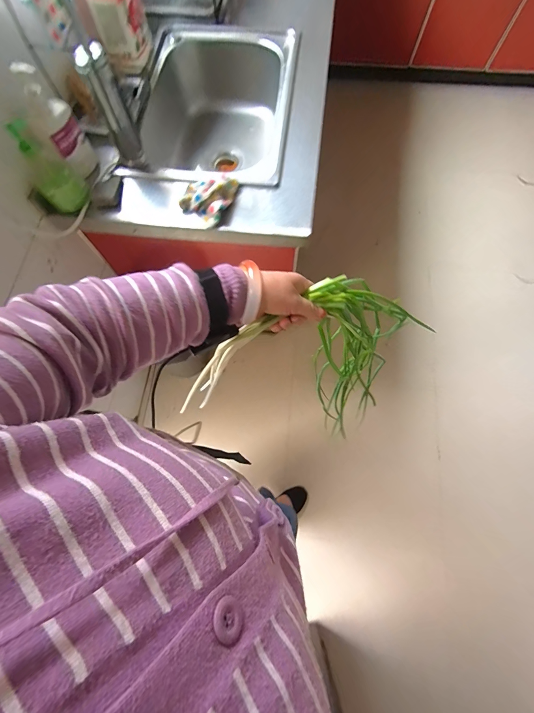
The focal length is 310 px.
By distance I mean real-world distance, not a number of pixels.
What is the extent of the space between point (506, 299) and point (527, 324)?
16.2cm

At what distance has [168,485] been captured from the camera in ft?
0.63

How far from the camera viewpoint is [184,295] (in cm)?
31.9

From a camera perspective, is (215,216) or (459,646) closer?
(215,216)

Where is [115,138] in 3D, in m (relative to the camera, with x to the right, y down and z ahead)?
(-0.348, -0.501, 0.710)

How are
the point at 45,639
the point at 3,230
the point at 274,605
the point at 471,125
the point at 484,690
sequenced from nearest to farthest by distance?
the point at 45,639 < the point at 274,605 < the point at 3,230 < the point at 484,690 < the point at 471,125

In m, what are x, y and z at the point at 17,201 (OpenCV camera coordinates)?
(-0.487, -0.303, 0.603)

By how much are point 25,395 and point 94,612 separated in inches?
5.46

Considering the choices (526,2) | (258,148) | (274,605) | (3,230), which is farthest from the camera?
(526,2)

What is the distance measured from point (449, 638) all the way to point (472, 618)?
0.408 ft

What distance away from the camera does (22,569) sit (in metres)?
0.14

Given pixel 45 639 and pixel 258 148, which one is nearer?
pixel 45 639

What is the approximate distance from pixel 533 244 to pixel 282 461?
1.60m

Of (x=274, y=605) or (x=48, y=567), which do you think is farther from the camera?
(x=274, y=605)

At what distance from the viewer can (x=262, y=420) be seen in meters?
1.39

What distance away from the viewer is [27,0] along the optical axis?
0.49 meters

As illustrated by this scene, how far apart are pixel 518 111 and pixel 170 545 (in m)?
2.07

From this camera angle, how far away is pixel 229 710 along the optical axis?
0.467 feet

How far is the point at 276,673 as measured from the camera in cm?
16.5

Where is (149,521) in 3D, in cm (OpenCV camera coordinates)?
(-6.6, 9.2, 17.3)

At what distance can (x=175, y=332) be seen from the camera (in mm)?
331

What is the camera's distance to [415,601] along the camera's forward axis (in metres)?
1.43

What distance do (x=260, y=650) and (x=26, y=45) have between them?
2.980 ft
